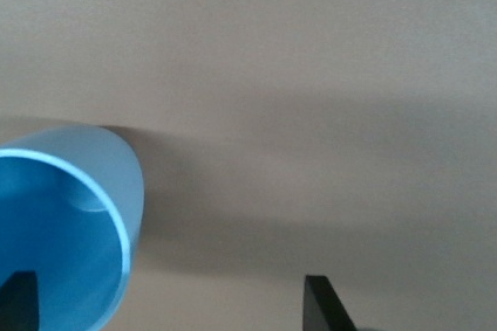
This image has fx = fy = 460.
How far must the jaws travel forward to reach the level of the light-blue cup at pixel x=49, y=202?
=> Around 3.5 inches
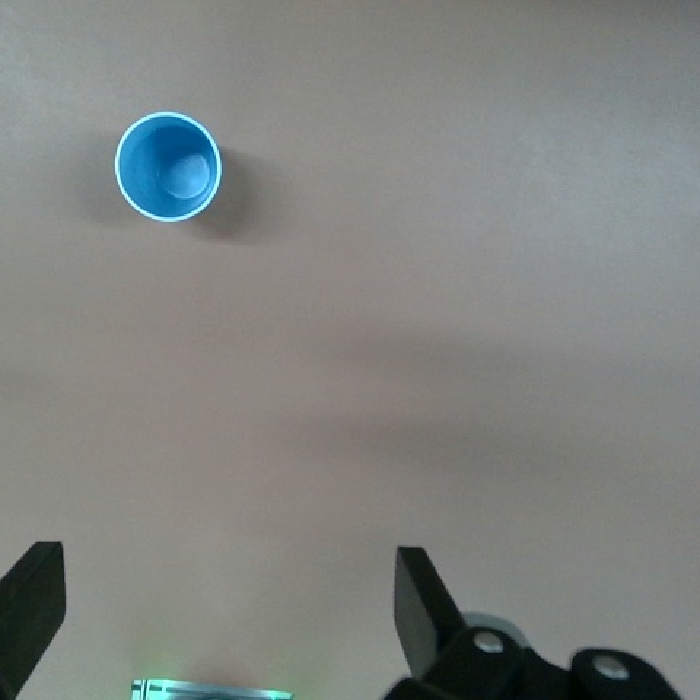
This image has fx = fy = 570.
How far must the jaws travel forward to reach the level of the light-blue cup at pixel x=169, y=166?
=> Around 14.9 inches
